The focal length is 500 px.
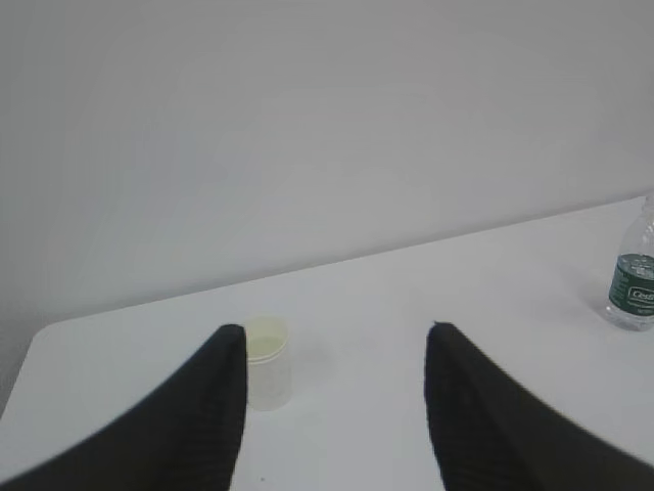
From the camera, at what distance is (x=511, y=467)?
69mm

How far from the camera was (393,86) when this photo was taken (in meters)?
0.731

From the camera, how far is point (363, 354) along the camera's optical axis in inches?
25.23

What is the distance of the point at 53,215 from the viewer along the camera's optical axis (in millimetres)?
700

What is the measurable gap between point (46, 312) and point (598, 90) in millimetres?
943

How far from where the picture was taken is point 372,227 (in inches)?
33.54

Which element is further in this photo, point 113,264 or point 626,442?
point 113,264

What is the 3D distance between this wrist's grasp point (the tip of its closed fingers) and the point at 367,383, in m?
0.502

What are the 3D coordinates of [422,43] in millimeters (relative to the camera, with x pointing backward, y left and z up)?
(-712, -134, 261)

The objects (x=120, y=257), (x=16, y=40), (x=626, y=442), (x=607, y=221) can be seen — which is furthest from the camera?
(x=607, y=221)

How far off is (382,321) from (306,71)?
35.9cm

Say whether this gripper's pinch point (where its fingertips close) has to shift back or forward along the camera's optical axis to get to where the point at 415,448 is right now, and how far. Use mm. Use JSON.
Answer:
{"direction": "forward", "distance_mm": 392}

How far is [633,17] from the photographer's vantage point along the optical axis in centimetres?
78.3

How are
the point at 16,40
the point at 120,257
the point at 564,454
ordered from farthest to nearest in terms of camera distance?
the point at 120,257, the point at 16,40, the point at 564,454

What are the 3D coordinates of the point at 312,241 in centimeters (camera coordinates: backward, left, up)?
(-83.5, 2.5, -2.1)

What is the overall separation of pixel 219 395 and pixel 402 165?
0.734 metres

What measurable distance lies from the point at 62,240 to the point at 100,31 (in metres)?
0.299

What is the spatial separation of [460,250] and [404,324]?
0.221m

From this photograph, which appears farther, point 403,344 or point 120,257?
point 120,257

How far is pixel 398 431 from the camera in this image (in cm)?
53.3

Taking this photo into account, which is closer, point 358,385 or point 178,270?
point 358,385

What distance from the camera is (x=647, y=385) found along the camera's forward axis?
557 millimetres

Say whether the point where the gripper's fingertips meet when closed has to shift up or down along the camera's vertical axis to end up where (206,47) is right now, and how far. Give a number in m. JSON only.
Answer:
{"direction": "up", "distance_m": 0.265}

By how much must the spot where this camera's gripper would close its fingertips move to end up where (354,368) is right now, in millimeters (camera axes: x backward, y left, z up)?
(-501, -30, -137)

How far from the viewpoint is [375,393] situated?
0.582 meters

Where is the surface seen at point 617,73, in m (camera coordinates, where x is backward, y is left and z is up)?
(-0.826, -0.473, 0.253)

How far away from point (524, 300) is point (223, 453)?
683 mm
